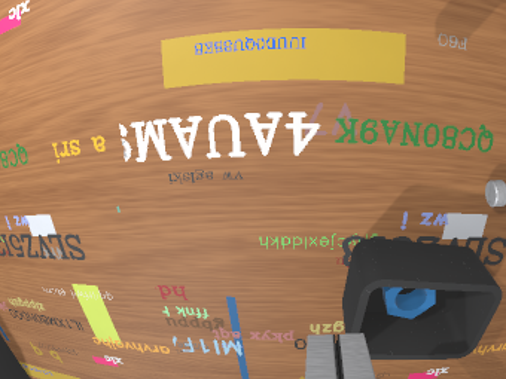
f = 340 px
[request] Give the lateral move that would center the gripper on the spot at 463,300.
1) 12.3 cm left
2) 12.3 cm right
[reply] 2)
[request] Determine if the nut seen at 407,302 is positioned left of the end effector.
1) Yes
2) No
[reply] 2)
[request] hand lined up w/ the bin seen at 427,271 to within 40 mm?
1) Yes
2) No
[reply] 2)
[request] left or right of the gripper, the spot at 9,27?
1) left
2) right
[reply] 1)
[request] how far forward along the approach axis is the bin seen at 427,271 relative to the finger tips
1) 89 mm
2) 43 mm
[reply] 1)
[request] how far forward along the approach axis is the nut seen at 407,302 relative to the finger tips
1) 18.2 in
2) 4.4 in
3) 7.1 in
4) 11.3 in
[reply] 2)
